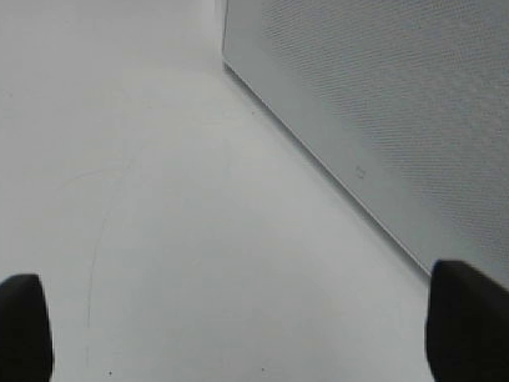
Q1. How far must I translate sideways so my jaws align with the microwave located at (443,86)?
[A] 4.4 inches right
[B] 4.4 inches left
A1. A

Q2. The microwave located at (443,86): still ahead of the fingertips after they advance 20 inches in the direction they face?
[A] No
[B] Yes
A2. A

